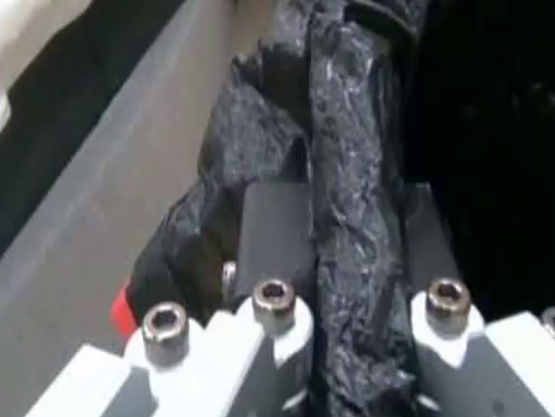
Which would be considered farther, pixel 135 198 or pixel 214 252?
pixel 135 198

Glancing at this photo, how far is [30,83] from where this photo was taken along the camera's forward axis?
492mm

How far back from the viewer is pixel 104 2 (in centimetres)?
60.4

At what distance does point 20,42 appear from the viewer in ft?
1.463

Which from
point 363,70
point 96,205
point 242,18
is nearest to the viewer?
point 363,70

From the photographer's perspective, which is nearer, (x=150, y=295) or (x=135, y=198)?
(x=150, y=295)

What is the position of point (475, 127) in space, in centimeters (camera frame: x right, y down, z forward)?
(6.7, -2.1, 17.9)

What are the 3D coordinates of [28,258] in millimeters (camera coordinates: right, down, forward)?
(-222, 32, 481)

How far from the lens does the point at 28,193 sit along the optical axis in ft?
1.637

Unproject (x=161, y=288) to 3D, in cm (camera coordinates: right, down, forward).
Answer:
(-3.2, 1.6, 14.9)

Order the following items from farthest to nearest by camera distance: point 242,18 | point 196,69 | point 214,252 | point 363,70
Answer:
point 242,18 > point 196,69 > point 214,252 > point 363,70

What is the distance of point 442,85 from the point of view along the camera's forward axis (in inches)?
6.55

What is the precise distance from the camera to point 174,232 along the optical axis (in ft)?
0.481

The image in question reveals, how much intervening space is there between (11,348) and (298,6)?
42.9cm

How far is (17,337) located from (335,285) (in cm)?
44.5

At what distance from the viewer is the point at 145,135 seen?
25.05 inches

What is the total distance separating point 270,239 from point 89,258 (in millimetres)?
481

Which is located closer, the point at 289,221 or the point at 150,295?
the point at 289,221

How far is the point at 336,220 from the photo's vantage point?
0.338ft

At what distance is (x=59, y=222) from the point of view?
51.1 cm

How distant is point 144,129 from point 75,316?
0.609 ft

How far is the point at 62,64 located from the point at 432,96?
18.14 inches
